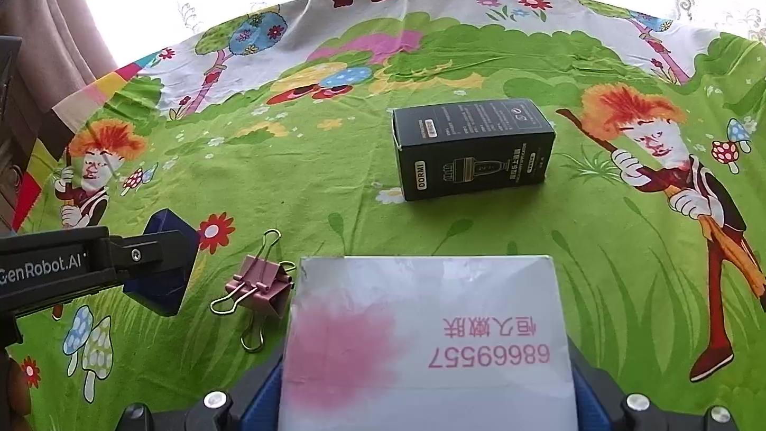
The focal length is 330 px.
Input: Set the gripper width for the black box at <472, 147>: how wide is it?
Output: 5.1 cm
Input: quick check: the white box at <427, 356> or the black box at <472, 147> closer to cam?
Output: the white box
